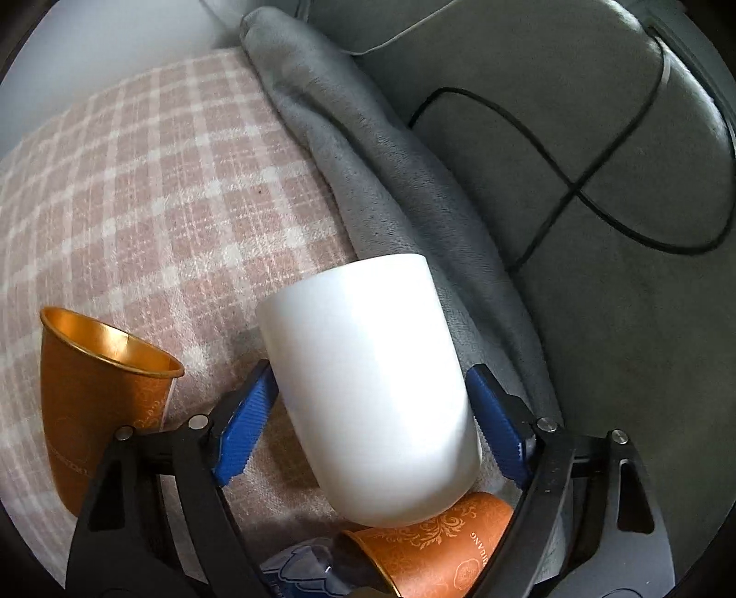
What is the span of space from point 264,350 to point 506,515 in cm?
16.0

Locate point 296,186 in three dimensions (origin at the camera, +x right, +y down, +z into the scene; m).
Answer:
(-0.048, -0.069, 0.174)

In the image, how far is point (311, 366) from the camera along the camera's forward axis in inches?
3.46

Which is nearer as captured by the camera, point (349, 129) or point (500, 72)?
point (500, 72)

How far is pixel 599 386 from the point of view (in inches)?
4.13

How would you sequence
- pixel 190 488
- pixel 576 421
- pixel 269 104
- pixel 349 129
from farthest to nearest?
pixel 269 104, pixel 349 129, pixel 576 421, pixel 190 488

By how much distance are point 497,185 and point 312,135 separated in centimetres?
12.6

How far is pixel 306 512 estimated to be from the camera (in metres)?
0.117

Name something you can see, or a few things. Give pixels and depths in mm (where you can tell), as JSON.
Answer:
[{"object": "rolled grey blanket", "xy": [377, 152], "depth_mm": 158}, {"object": "checked blanket", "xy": [152, 193], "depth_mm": 137}, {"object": "white cup", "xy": [368, 386], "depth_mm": 84}, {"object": "grey cushion", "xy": [574, 115], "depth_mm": 78}, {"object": "blue packet", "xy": [294, 574]}, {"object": "orange paper cup", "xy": [96, 391]}]

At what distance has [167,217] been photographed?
138 millimetres

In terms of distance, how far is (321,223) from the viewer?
17.3cm

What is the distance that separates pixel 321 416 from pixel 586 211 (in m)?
0.133

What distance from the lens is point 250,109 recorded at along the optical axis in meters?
0.182

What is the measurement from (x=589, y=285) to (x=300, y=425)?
137mm

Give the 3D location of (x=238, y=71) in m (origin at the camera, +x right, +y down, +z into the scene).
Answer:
(-0.128, -0.214, 0.193)

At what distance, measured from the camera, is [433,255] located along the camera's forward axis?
0.482ft

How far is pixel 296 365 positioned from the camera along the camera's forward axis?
90mm

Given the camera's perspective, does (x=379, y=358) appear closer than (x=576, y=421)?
Yes
